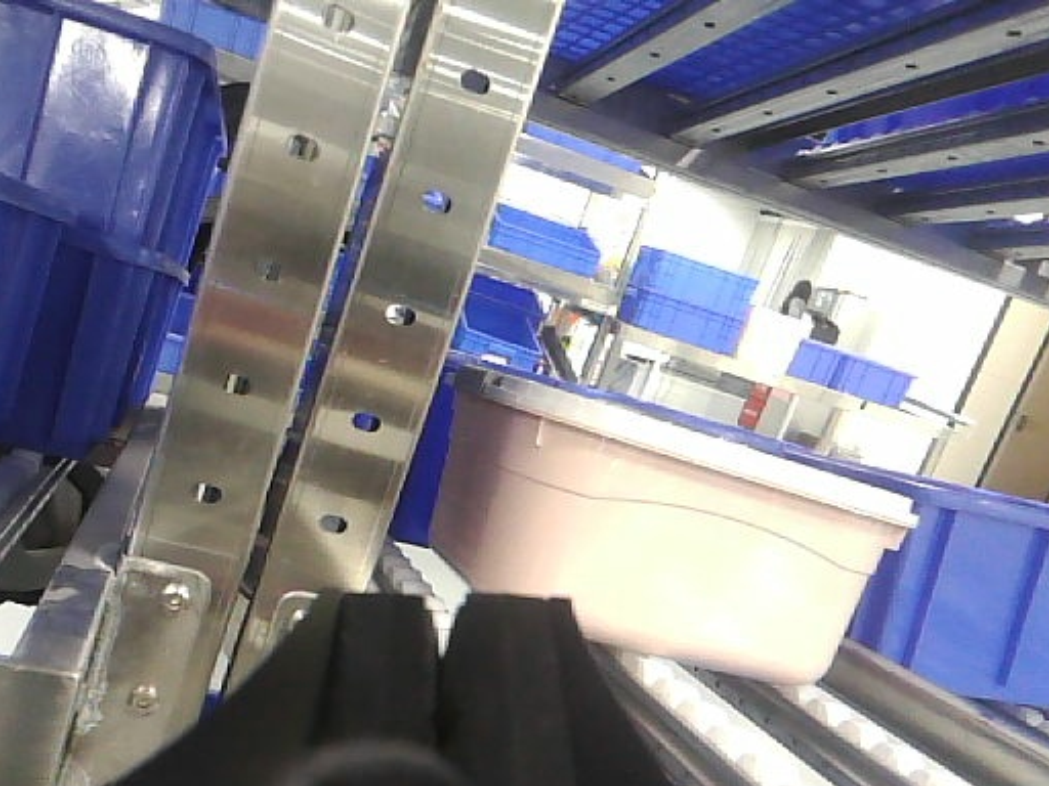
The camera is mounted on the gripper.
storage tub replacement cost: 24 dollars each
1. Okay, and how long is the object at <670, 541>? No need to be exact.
31 cm
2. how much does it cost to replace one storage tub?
it costs 24 dollars to replace one.
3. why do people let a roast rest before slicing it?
resting helps the meat hold onto its juices when it's cut.
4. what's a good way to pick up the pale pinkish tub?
grip it by the rim
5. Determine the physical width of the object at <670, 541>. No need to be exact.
16 cm
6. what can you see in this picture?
there are blue plastic bins, a pale pinkish tub, metal posts with holes, roller tracks, shelves and a black gripper.
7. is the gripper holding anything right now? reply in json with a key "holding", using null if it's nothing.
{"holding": null}
